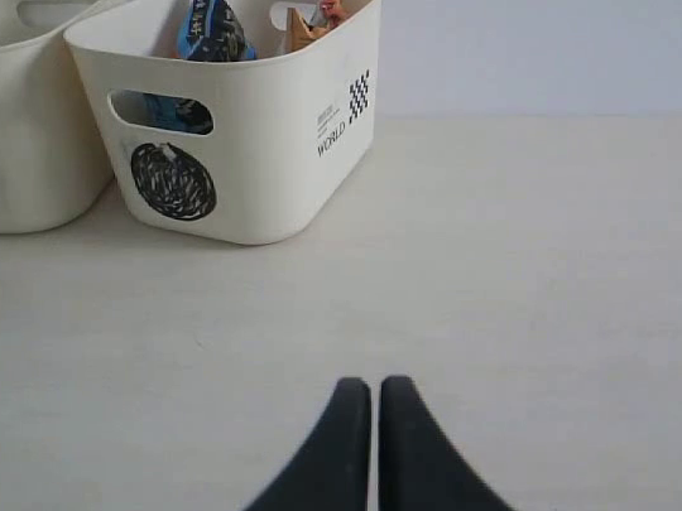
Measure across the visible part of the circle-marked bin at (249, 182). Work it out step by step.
True size ≈ 23.0 cm
Edge pixels: (94, 111), (373, 111)
Apparent size = 373 - 94 = 279 px
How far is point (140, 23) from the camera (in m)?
0.496
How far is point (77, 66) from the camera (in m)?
0.413
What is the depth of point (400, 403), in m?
0.103
